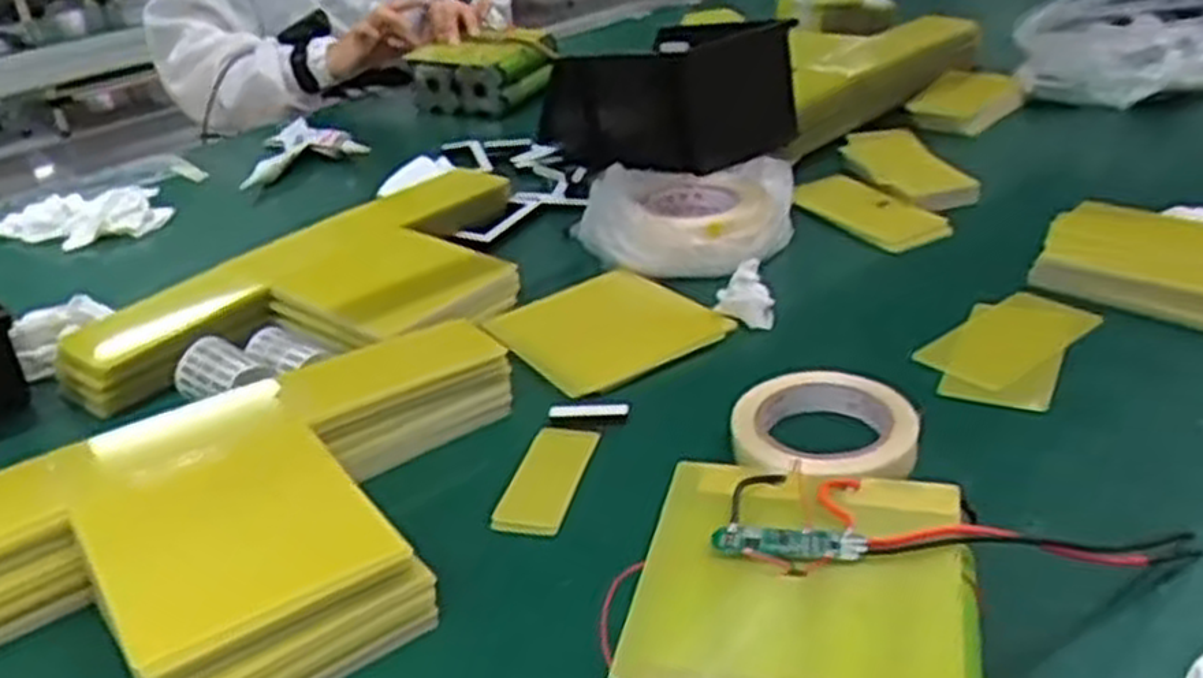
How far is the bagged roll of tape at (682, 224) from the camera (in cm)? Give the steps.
Edges: (571, 229), (791, 217)
True size ≈ 19.5 cm
Size in pixels = √((791 - 571)² + (229 - 217)²) = 220 px
Focal length ≈ 1060 px
Depth = focal length × true size / size in pixels = 1060 × 19.5 / 220 = 94.0 cm
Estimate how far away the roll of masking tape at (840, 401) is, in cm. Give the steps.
Edges: (729, 421), (921, 427)
True size ≈ 12.0 cm
Size in pixels = √((921 - 729)² + (427 - 421)²) = 192 px
Depth = focal length × true size / size in pixels = 1060 × 12.0 / 192 = 66.2 cm
